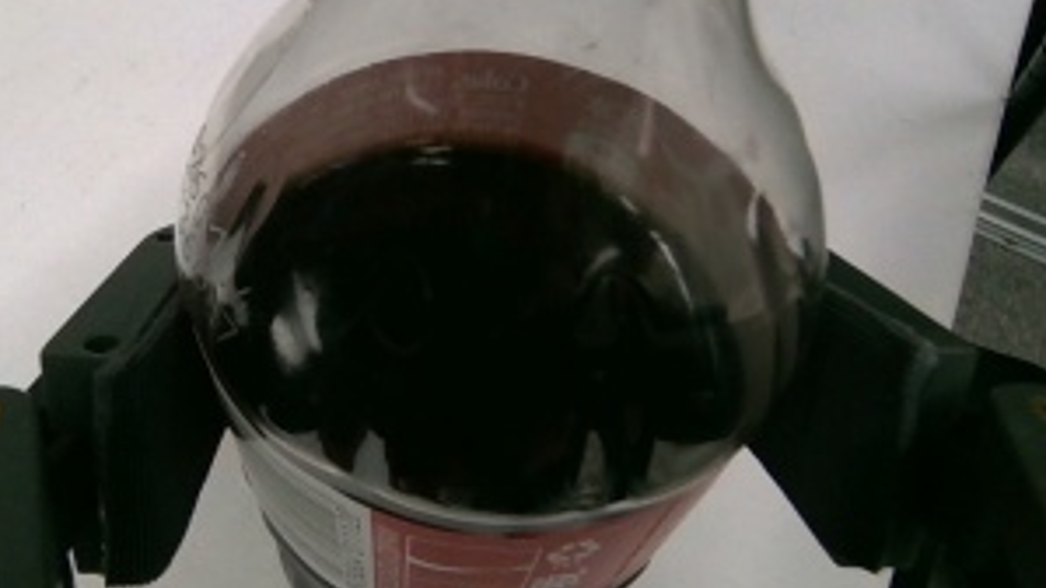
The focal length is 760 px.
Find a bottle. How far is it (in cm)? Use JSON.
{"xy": [498, 232], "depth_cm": 6.7}
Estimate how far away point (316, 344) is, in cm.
7.1
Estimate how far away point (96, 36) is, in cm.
26.9
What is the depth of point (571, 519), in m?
0.071
